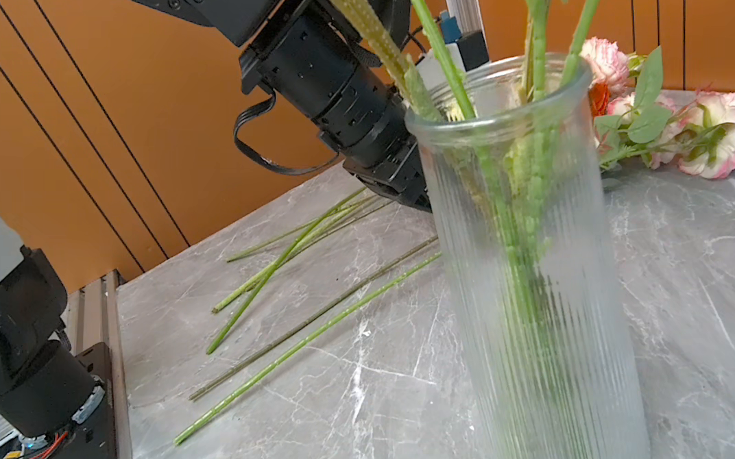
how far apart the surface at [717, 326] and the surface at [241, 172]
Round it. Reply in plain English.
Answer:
About 68 cm apart.
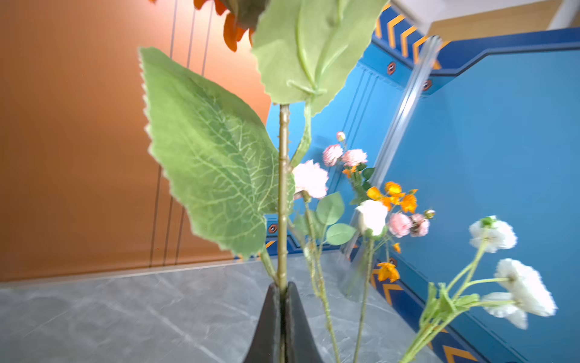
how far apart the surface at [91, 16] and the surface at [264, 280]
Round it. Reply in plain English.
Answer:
About 78 cm apart.
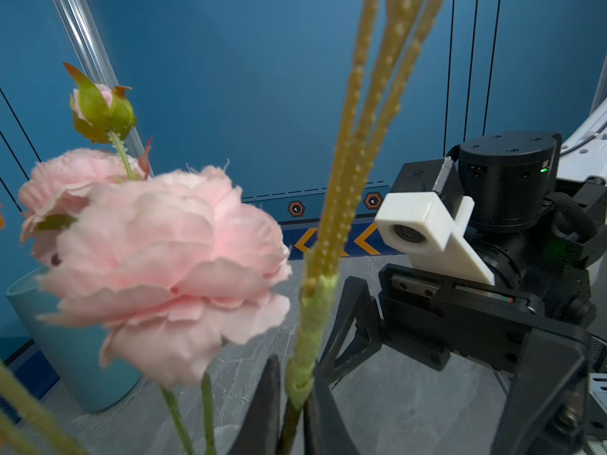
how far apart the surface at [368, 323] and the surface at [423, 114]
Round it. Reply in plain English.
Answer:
About 48 cm apart.
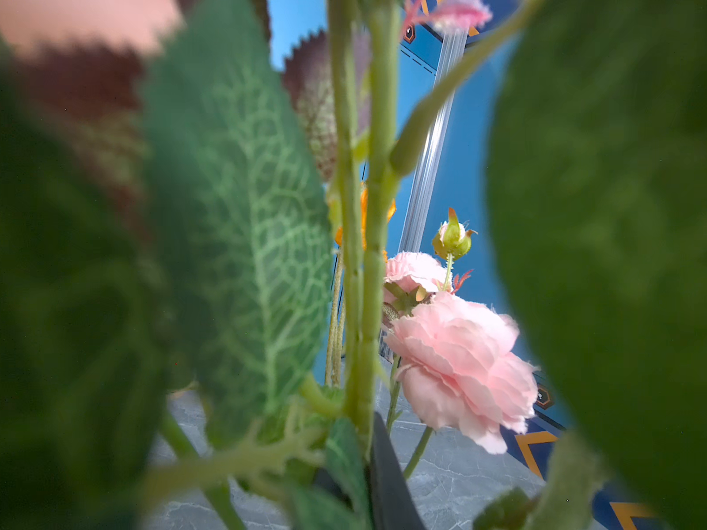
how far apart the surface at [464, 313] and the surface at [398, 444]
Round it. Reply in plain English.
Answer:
About 49 cm apart.
